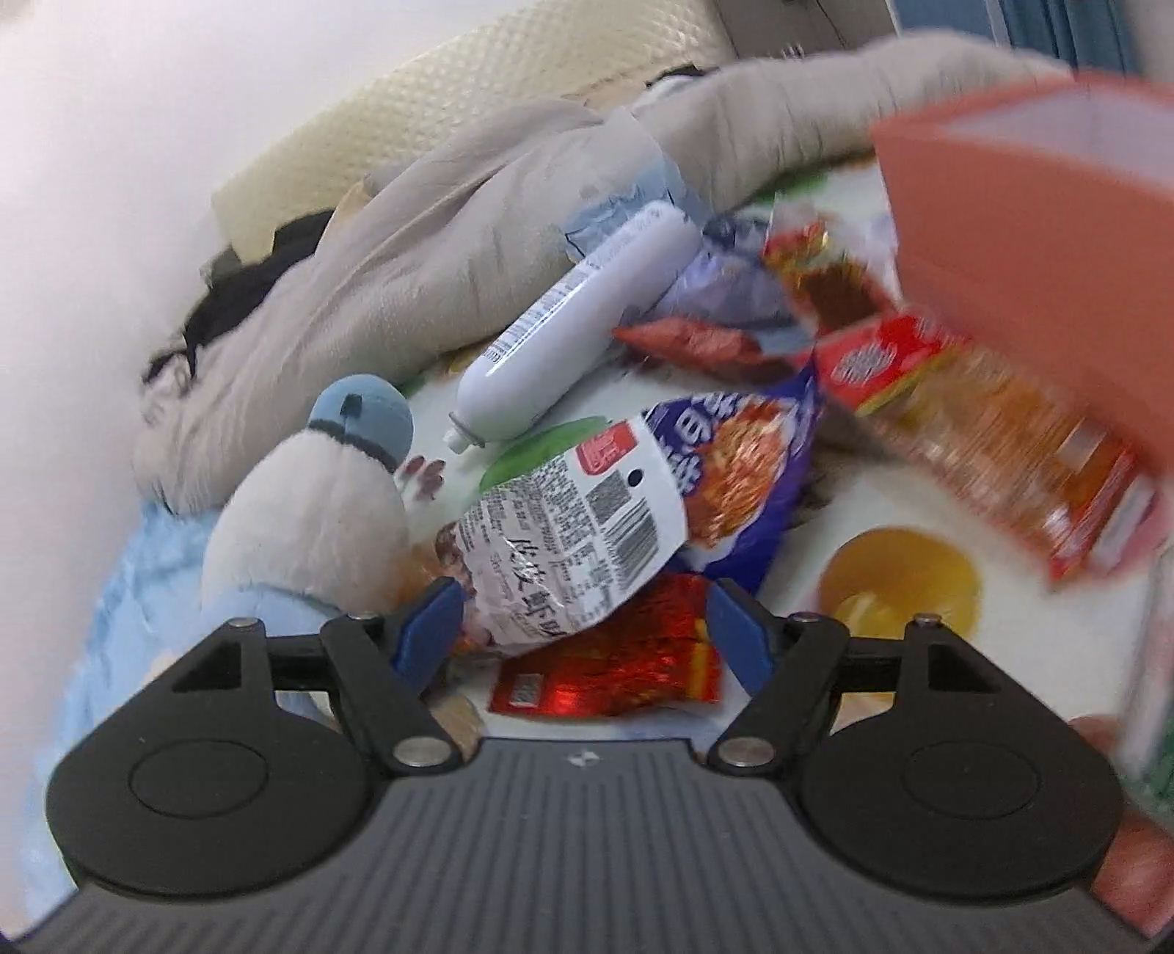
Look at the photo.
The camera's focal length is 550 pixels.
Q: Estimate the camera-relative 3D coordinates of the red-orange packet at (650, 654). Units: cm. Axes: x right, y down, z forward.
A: (2.3, 7.0, 19.0)
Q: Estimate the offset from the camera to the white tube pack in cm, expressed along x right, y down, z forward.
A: (-1.7, -7.9, 34.1)
